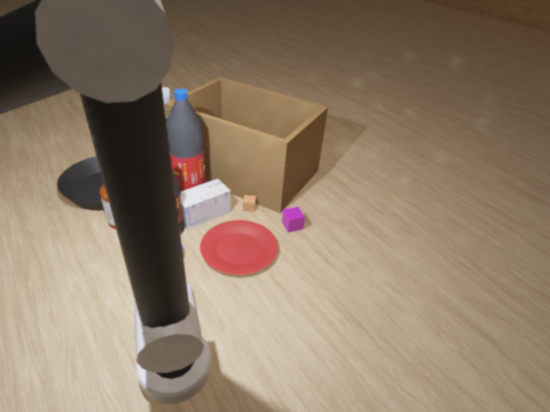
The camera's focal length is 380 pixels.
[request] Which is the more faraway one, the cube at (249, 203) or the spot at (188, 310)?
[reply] The cube at (249, 203)
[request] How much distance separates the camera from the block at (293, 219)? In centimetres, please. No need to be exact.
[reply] 97cm
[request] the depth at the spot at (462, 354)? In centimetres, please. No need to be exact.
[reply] 75cm
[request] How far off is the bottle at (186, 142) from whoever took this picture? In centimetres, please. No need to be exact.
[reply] 93cm
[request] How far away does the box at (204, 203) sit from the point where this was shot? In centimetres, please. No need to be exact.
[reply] 97cm
